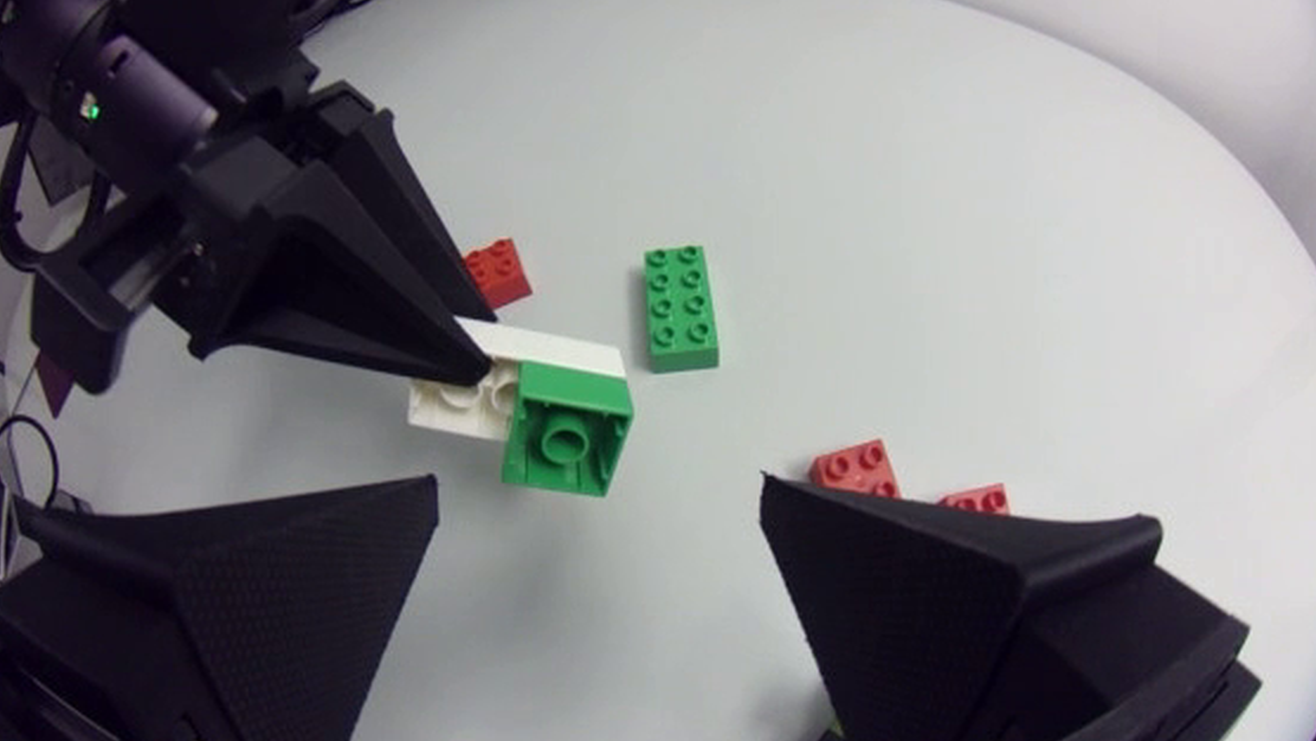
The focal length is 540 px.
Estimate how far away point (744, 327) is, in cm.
26.7
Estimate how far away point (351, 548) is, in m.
0.075
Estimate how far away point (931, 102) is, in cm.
33.8
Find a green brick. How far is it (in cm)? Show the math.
Location: (678, 285)
Edges: (648, 311), (711, 306)
Span in pixels = √((711 − 648)² + (311 − 306)²) = 63 px
Actual span ≈ 3.0 cm
Depth = focal length × actual span / span in pixels = 540 × 3.0 / 63 = 25.7 cm
